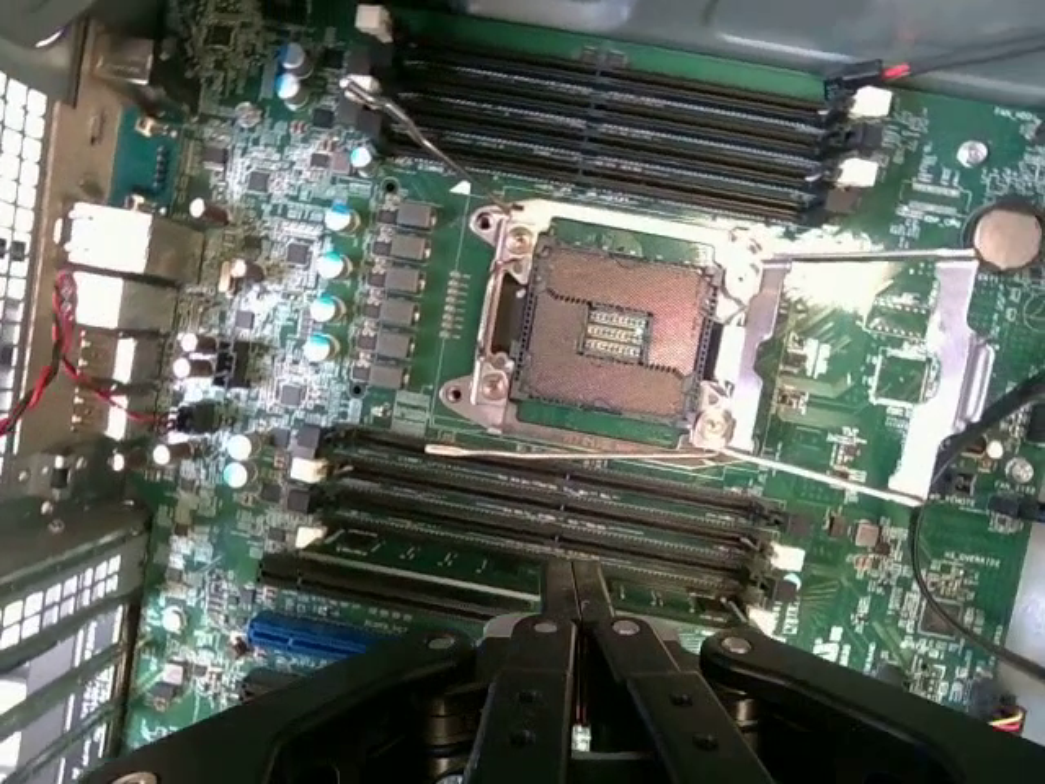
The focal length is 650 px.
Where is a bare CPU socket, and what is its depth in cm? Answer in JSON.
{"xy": [613, 327], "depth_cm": 20.6}
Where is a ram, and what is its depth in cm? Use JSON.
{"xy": [410, 575], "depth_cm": 19.9}
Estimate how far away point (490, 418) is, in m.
0.21
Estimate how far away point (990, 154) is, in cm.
19.7
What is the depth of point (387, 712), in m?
0.09
